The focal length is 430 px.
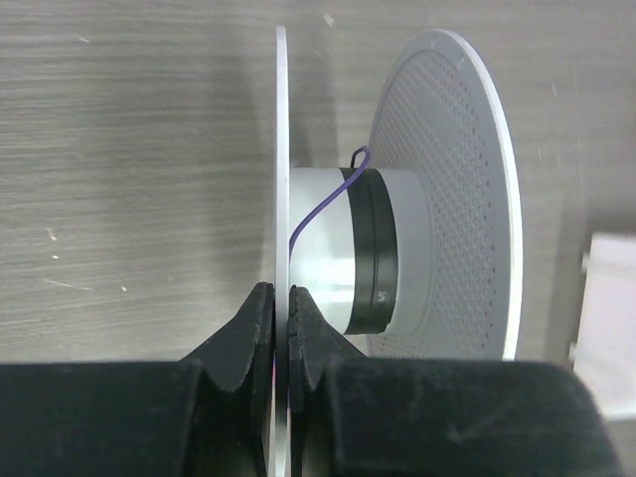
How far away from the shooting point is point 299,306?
11.8 cm

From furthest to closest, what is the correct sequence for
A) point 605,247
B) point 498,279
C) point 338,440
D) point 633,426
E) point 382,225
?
point 633,426, point 605,247, point 382,225, point 498,279, point 338,440

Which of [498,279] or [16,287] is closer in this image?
[498,279]

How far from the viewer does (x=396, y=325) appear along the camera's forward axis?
0.183 meters

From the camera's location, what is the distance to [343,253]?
0.171m

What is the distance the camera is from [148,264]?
330mm

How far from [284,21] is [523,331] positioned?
0.355 metres

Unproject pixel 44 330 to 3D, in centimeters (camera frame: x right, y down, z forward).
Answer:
(-21.2, 7.1, 31.5)

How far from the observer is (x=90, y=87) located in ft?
0.997

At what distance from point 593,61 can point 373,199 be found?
35.3 centimetres

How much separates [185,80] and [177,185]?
0.261 feet

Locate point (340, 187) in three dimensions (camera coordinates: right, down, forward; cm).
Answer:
(0.9, -2.2, 18.3)

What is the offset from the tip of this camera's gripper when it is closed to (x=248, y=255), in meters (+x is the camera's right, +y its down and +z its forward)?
(-0.043, -0.004, 0.201)

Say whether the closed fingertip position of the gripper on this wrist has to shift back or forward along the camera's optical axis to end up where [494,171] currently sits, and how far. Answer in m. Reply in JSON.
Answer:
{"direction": "back", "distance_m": 0.019}

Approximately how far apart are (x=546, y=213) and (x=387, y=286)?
0.307m

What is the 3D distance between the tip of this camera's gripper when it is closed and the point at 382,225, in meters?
0.055

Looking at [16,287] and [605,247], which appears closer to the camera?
[16,287]

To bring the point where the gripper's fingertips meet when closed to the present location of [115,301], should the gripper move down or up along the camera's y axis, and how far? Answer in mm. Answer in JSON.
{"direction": "down", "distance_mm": 31}

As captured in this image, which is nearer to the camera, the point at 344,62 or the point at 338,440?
the point at 338,440

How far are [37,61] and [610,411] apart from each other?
0.550 metres

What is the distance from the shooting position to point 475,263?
13.9 centimetres

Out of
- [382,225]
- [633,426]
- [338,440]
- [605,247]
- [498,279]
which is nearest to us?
[338,440]

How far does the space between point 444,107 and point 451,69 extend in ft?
0.044

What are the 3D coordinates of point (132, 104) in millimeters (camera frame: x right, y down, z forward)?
(-140, -101, 313)

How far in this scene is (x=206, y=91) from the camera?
325 millimetres

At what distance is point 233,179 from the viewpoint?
339mm

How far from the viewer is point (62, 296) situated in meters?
0.316
